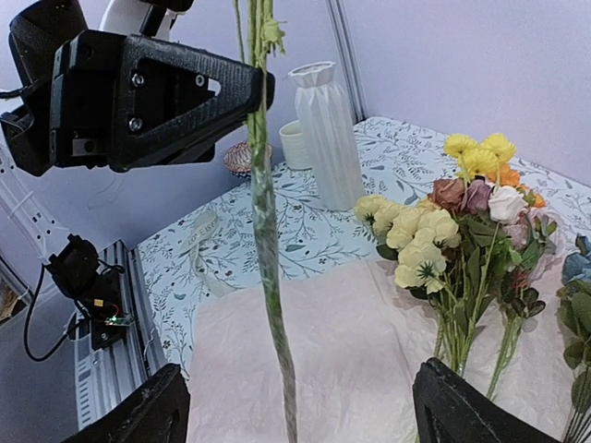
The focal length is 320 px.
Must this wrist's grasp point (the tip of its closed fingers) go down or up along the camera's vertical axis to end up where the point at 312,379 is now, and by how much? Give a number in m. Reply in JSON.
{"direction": "down", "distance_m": 0.118}

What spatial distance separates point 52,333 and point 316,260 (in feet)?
1.78

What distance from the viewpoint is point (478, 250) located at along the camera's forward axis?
11.40 inches

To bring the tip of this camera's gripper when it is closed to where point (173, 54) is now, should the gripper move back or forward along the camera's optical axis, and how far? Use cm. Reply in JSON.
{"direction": "forward", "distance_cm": 1.9}

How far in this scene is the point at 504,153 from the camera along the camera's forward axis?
0.42 metres

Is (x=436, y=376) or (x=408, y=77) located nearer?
(x=436, y=376)

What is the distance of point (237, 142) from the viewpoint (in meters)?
0.74

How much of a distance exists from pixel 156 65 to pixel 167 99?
0.02 metres

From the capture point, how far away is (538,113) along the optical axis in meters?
0.42

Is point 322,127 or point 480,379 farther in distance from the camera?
point 322,127

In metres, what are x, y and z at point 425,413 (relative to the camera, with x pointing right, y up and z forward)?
(0.043, -0.064, 0.084)

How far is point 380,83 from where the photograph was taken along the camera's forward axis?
0.74 m

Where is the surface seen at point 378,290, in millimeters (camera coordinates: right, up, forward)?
(102, -88, 378)

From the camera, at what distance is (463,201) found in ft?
1.07

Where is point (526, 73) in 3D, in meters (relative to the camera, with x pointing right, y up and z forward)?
(0.399, 0.254, 0.402)

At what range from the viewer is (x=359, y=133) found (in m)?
0.76

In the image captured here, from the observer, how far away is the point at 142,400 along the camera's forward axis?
0.221 ft

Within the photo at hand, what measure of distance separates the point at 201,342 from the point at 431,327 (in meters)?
0.29

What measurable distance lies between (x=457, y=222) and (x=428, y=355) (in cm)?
15.2

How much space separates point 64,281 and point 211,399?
296 mm

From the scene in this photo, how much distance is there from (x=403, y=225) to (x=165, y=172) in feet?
1.77

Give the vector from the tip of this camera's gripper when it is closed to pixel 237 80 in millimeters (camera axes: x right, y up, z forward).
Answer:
(-23, 103, 12)

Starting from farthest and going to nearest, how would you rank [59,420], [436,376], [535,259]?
1. [59,420]
2. [535,259]
3. [436,376]

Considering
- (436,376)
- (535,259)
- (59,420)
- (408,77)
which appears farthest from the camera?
(408,77)

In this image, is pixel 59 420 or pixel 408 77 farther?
pixel 408 77

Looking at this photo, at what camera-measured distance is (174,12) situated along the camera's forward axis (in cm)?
14.0

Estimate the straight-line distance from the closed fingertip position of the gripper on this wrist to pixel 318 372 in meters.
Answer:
0.24
